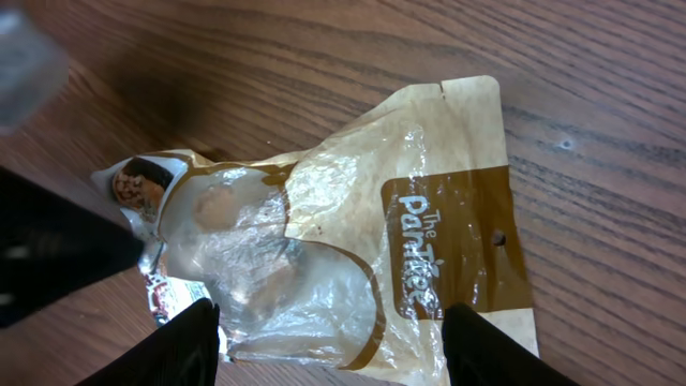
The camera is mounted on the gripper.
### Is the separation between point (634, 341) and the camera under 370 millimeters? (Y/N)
Y

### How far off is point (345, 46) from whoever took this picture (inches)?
about 7.5 inches

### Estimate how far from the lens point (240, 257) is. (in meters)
about 0.193 meters

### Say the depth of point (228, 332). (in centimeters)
about 19.7 centimeters

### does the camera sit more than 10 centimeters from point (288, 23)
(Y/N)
Y

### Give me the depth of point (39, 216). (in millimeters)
about 142 millimeters

